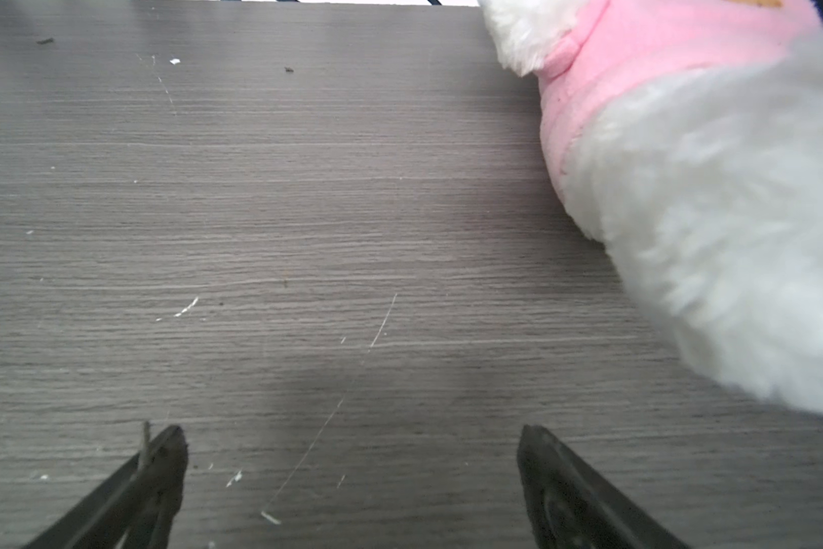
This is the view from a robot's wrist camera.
- What's the planar correction from the current tool axis to the pink shirt at 669,27 in centimeters?
- right: 11.1 cm / up: 9.9 cm
- How much further along its pointing direction must the tool tip go to reach the level of the pink shirt at 669,27 in centimeters?
- roughly 8.5 cm
